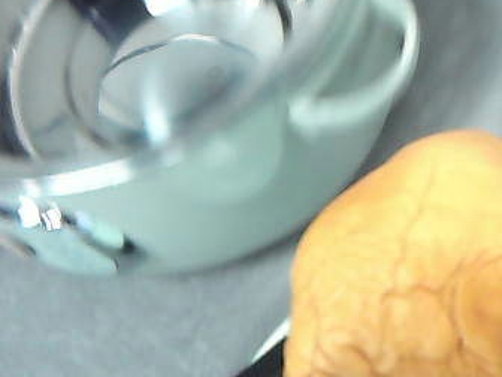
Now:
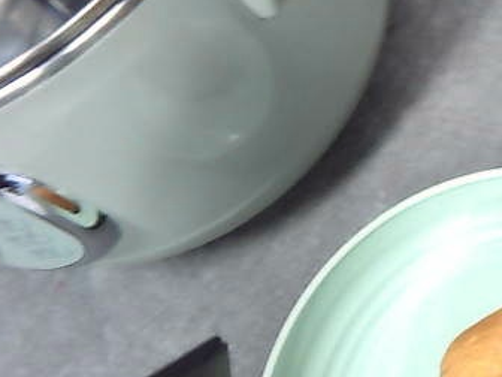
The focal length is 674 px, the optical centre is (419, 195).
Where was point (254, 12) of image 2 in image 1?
[300, 133]
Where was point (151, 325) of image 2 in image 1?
[138, 314]
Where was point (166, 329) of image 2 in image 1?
[151, 321]
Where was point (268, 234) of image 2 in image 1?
[251, 260]
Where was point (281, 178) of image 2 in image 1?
[279, 232]
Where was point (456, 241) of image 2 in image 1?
hidden
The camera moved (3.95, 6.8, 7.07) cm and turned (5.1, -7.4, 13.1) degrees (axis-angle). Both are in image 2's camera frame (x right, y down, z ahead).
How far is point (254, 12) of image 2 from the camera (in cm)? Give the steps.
In image 1: (300, 133)
Lens distortion: small
Corrected for the turn = (300, 133) rotated by (-5.1, 7.4, -13.1) degrees = (384, 211)
Parallax in y = 211 - 12 = 199 px
Pixels from centre = 211 - 195 = 16 px
Depth = (focal length × move down - pixels from centre × move ahead) / parallax = (674 × 6.8 - 16 × 7.07) / 199 = (4583.2 - 113.12) / 199 = 4470.08 / 199 = 22.5 cm
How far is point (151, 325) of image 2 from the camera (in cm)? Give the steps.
In image 1: (138, 314)
Lens distortion: small
Corrected for the turn = (138, 314) rotated by (-5.1, 7.4, -13.1) degrees = (269, 421)
Parallax in x = 269 - 151 = 118 px
Pixels from centre = 269 - 419 = -150 px
Depth = (focal length × move right - pixels from centre × move ahead) / parallax = (674 × 3.95 - (-150) × 7.07) / 118 = (2662.3 - (-1060.5)) / 118 = 3722.8 / 118 = 31.5 cm
